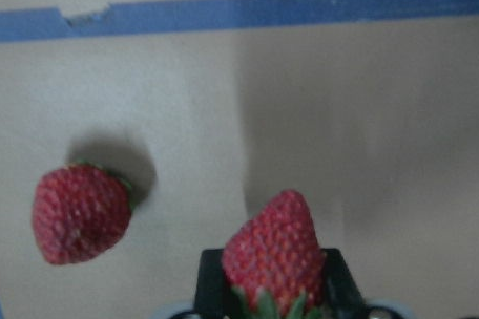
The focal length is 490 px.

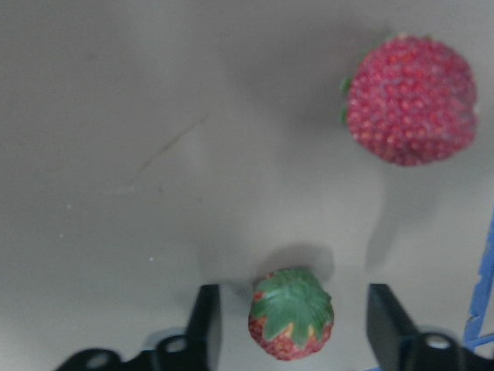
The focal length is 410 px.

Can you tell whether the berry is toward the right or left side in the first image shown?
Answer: left
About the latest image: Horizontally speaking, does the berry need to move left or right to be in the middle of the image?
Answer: left
